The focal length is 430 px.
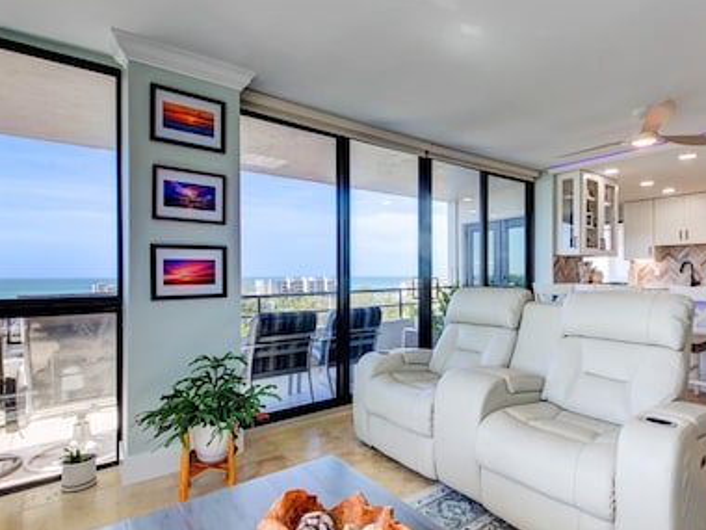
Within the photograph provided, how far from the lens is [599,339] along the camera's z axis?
2.04 meters

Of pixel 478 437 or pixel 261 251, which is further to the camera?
pixel 261 251

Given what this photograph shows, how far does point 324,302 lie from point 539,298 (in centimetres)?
268

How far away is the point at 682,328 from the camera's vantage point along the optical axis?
1735 mm

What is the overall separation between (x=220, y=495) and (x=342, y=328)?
7.09 ft

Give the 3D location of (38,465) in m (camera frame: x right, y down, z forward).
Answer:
(-1.75, 1.14, 2.65)

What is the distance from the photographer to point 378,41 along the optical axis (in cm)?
240

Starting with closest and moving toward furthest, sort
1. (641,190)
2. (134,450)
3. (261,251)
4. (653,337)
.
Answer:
(653,337), (134,450), (261,251), (641,190)

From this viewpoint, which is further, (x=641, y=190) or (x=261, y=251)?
(x=641, y=190)

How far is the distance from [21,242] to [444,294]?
3.38 meters

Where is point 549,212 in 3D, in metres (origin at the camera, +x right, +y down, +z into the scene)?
(2.50, -0.65, 5.19)

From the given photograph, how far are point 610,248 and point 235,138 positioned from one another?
199 inches

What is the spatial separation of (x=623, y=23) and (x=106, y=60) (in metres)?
2.86

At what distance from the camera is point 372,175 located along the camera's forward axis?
419 cm

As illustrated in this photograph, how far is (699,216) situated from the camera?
5802 mm

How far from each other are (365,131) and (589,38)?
6.23 ft

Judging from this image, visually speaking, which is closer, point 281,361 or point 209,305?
point 209,305

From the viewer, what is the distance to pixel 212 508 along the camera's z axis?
1.41m

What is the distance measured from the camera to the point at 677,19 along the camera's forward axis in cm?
198

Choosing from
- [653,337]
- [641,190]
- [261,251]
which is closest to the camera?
[653,337]

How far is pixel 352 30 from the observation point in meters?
2.31

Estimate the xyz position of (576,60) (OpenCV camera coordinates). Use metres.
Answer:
(1.36, -1.22, 2.47)

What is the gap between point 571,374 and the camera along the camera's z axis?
206 centimetres
